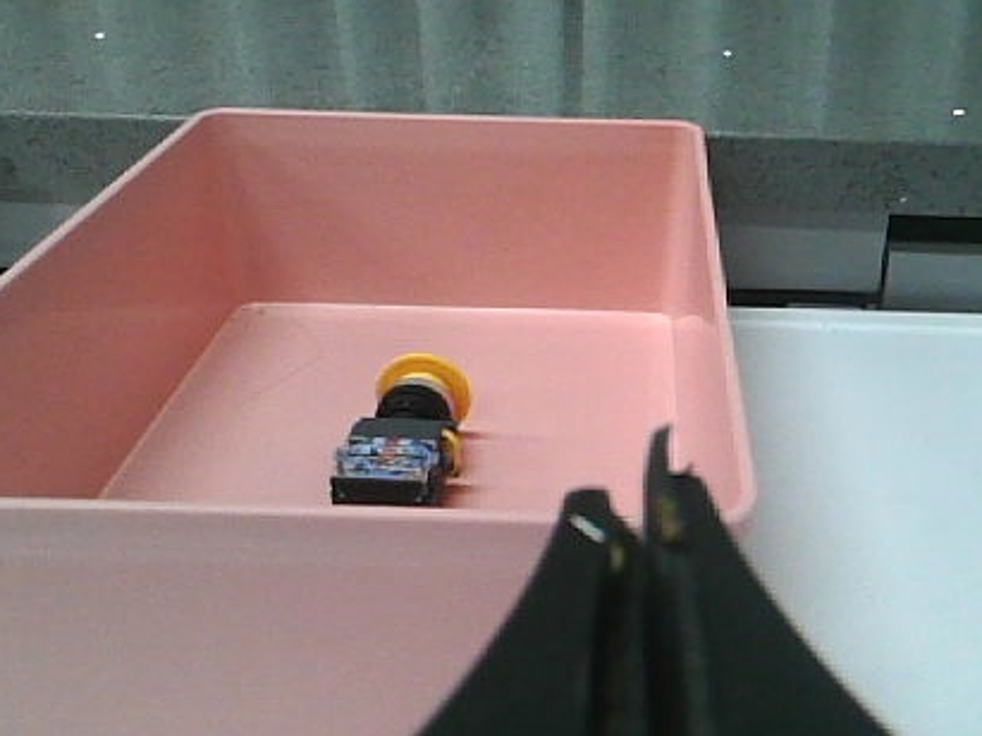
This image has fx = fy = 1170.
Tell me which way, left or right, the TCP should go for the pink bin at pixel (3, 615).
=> left
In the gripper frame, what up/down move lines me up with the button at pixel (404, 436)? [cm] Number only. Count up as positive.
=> -14.4
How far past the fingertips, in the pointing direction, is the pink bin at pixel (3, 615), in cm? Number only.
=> 14.4
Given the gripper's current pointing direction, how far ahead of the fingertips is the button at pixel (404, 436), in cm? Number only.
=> 28.2
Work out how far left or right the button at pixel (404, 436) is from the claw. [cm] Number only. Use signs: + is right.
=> -8.3
